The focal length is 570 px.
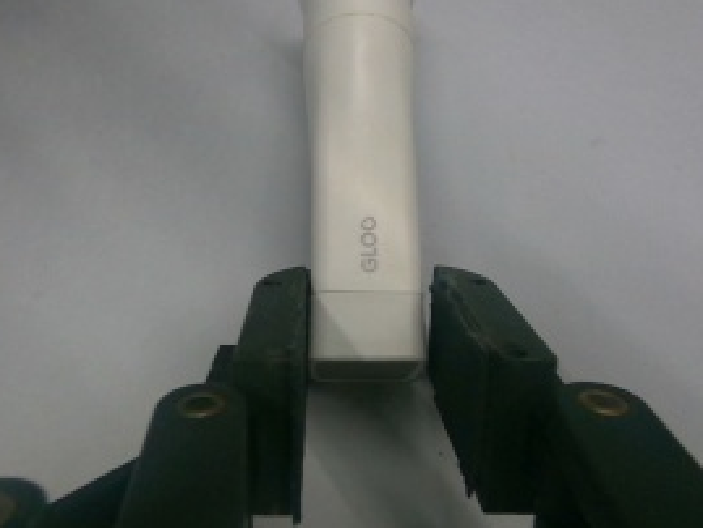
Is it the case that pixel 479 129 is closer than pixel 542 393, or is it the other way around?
pixel 542 393

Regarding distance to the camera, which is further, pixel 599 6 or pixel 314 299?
pixel 599 6

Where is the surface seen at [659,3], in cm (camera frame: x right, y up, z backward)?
(7.6, 6.4, -14.6)

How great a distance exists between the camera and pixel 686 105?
13.3 centimetres

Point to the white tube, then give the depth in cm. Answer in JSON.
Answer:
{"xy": [364, 192], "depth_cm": 9.0}

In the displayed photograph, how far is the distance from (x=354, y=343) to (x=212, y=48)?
3.63 inches

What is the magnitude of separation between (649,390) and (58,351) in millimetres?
112

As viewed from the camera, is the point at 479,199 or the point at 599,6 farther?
the point at 599,6

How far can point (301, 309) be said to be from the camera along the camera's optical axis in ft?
0.259

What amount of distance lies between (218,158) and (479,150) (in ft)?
0.189

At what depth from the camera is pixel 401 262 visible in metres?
0.087

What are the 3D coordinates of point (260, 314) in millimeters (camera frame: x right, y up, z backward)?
(-13, -7, -77)

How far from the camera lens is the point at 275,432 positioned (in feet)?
0.222

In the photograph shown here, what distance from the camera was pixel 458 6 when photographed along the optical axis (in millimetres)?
145

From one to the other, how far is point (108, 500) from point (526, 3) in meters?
0.143

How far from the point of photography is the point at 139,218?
11.9cm

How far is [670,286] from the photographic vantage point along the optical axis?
11.5 centimetres

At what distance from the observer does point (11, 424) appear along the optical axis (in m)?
0.101
